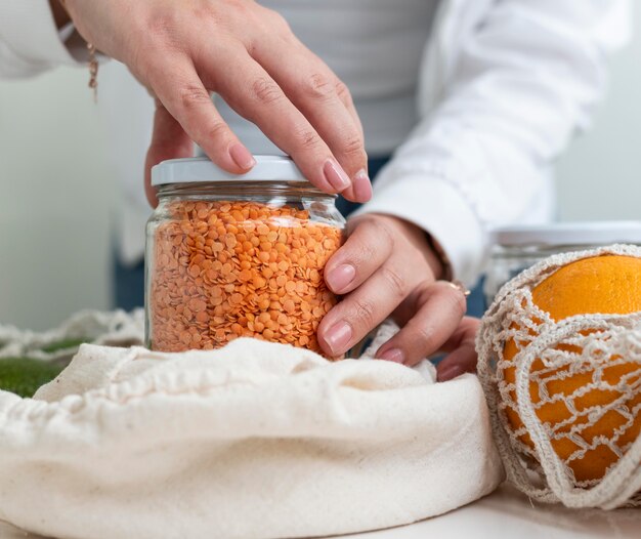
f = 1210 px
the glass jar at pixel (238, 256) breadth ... 9cm.
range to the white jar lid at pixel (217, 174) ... 49cm.
